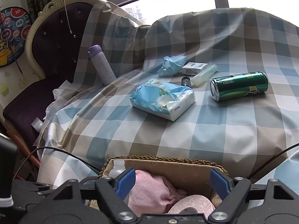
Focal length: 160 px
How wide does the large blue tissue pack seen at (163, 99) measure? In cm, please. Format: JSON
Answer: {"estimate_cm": 8.0}
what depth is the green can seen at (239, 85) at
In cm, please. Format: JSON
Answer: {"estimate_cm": 32.9}
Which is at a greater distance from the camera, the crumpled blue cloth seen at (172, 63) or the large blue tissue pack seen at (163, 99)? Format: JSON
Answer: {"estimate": "crumpled blue cloth"}
